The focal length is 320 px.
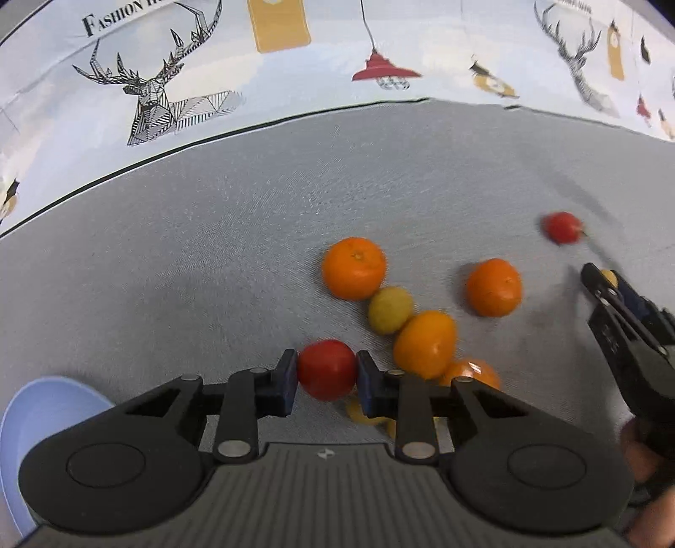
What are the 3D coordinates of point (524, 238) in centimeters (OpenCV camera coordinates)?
(15.3, -3.4, 21.0)

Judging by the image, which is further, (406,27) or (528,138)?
(406,27)

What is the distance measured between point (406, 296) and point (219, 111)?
0.778 ft

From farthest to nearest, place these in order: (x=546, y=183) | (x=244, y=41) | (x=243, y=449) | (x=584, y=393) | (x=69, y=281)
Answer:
(x=244, y=41)
(x=546, y=183)
(x=69, y=281)
(x=584, y=393)
(x=243, y=449)

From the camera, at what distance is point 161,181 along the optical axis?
0.225 meters

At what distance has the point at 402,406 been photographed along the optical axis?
0.079 meters

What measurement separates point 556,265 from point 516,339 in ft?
0.257

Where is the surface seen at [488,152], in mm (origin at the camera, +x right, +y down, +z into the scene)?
(144, -117, 239)

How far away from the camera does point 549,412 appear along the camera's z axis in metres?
0.162

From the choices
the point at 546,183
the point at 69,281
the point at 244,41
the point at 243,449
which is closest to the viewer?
the point at 243,449

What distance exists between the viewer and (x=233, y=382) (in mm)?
92

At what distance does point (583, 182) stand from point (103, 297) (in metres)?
0.450

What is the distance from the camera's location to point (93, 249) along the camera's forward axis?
0.203 m

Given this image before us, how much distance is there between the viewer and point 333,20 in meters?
0.266

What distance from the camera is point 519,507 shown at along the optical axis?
3.7 cm

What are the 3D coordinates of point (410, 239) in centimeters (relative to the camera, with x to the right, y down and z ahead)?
(5.6, -2.9, 20.8)

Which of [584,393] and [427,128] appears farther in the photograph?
[427,128]

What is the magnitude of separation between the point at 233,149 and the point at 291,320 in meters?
0.153

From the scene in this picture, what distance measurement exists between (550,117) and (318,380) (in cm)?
38.9

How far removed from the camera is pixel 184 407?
0.240 feet

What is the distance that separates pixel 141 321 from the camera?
18.5 centimetres

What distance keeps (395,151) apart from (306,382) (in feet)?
0.633

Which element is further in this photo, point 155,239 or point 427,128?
point 427,128
